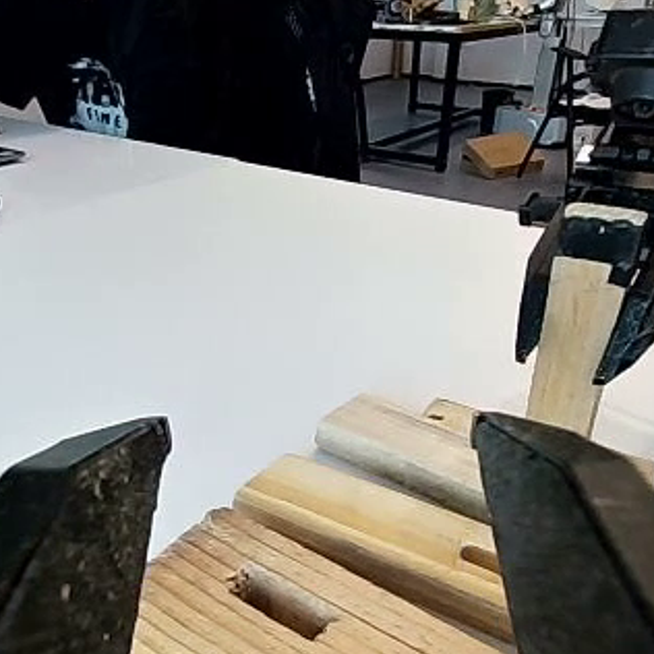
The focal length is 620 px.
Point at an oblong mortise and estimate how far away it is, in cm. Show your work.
Location: (257, 588)
Edge pixels: (237, 574), (326, 627)
Size in pixels = √((326 - 237)² + (627 - 574)²) = 104 px
Real size ≈ 3.7 cm
Distance = focal length · real size / size in pixels = 620 · 3.7 / 104 = 22.1 cm
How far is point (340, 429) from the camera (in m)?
0.31
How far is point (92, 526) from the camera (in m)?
0.07
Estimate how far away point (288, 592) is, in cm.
22.3
